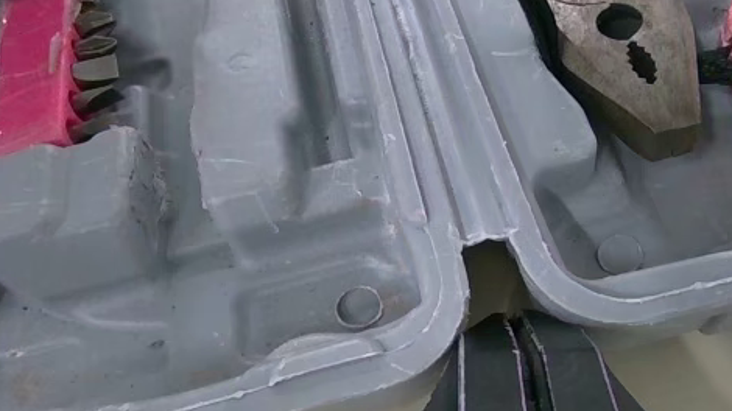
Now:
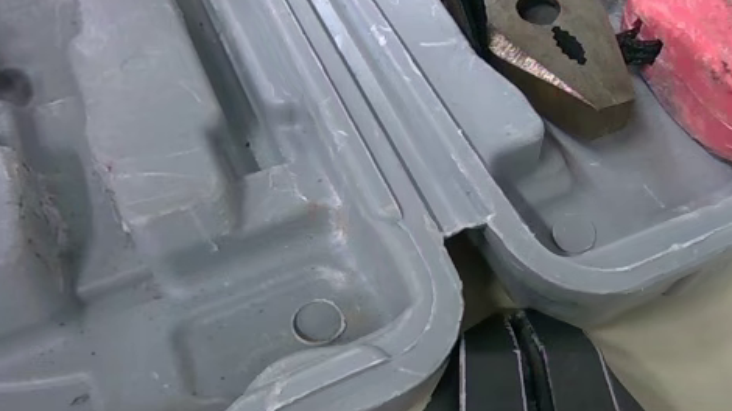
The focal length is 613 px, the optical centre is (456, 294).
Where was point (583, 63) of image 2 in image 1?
[652, 82]
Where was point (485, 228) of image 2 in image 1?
[506, 241]
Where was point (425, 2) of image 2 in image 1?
[507, 11]
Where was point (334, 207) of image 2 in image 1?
[385, 204]
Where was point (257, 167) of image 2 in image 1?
[328, 160]
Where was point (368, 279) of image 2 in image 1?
[409, 273]
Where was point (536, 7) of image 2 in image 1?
[619, 19]
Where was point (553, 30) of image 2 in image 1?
[629, 45]
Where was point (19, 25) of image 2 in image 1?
[171, 20]
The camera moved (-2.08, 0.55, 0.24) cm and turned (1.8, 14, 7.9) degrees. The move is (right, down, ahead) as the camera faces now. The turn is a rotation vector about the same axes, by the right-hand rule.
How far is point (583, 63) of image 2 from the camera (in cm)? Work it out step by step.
In image 1: (652, 82)
Lens distortion: small
Corrected for the turn = (652, 82) rotated by (-1.8, -14, -7.9) degrees = (468, 98)
Disparity in x = 468 - 583 = -115 px
Pixels from centre = 468 - 456 = 12 px
Depth = (focal length · move right - pixels from centre · move ahead) / disparity = (613 · (-2.08) - 12 · 0.24) / (-115) = (-1275.04 - 2.88) / (-115) = -1277.92 / (-115) = 11.1 cm
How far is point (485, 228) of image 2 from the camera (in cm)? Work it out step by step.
In image 1: (506, 241)
Lens distortion: small
Corrected for the turn = (506, 241) rotated by (-1.8, -14, -7.9) degrees = (349, 264)
Disparity in x = 349 - 485 = -136 px
Pixels from centre = 349 - 456 = -107 px
Depth = (focal length · move right - pixels from centre · move ahead) / disparity = (613 · (-2.08) - (-107) · 0.24) / (-136) = (-1275.04 - (-25.68)) / (-136) = -1249.36 / (-136) = 9.2 cm
